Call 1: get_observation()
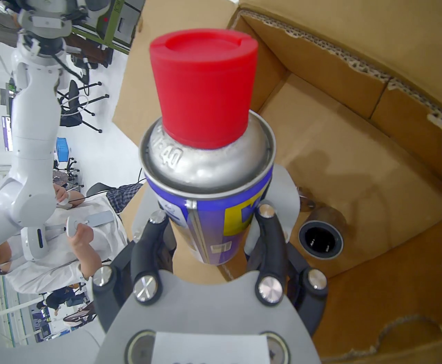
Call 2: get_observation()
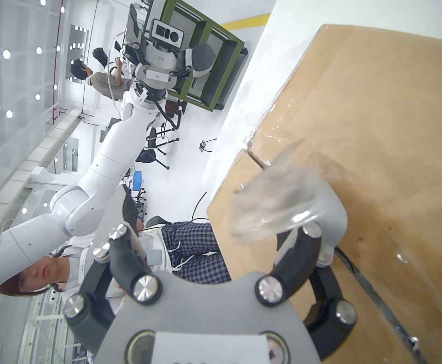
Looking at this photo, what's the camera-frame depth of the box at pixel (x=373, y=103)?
88 millimetres, roughly.
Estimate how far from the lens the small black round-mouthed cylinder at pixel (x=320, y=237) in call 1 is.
207 millimetres.
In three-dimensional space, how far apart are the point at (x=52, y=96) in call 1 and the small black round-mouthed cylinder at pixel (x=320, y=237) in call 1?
The distance is about 540 millimetres.
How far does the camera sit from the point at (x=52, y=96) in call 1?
315 millimetres from the camera.
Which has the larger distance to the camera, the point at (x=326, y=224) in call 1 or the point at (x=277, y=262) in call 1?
The point at (x=326, y=224) in call 1.
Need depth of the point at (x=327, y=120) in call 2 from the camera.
That's 111 millimetres.
